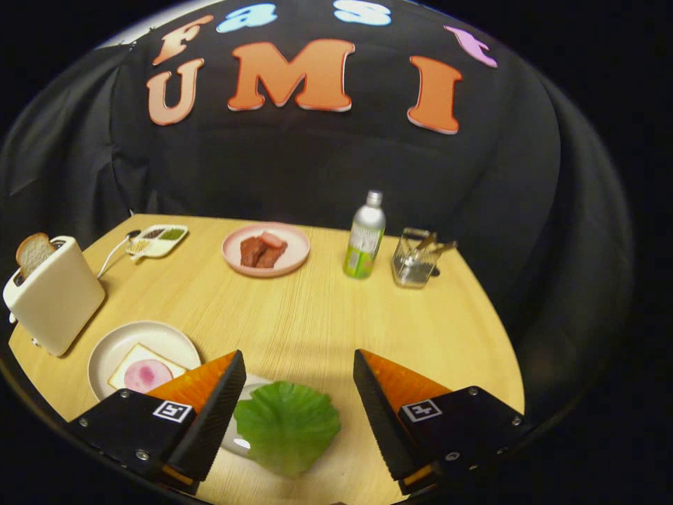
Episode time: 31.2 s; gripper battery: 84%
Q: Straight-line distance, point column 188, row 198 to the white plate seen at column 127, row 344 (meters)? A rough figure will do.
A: 0.77
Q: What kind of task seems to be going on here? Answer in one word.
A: Cooking
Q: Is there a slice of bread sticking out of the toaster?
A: Yes, a slice of bread is poking out of the top of the toaster.
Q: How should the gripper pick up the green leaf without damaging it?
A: Close the jaws gently around it, since a leaf like that tears and crushes easily.
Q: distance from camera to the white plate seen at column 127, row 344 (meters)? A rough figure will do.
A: 0.22
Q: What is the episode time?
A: The episode time is 31.2 s.
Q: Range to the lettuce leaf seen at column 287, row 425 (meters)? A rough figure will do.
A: 0.19
